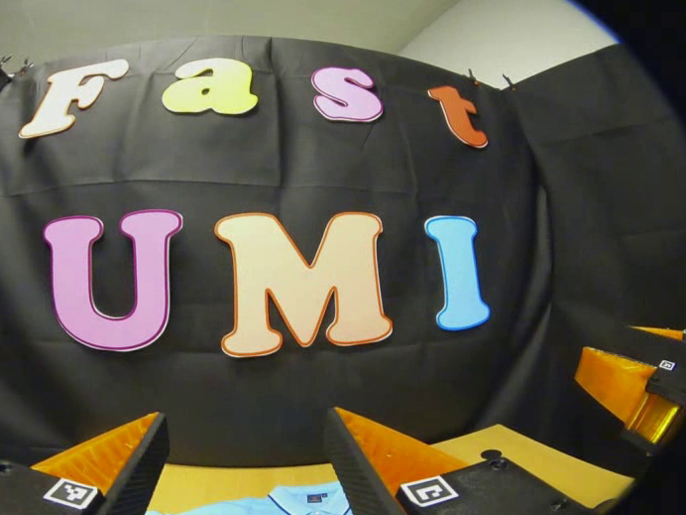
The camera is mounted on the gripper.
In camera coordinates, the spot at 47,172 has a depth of 482 millimeters.
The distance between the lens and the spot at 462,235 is 734 millimeters.
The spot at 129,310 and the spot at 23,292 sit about 269 millimeters from each other.
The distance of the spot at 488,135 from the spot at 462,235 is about 462 millimeters.
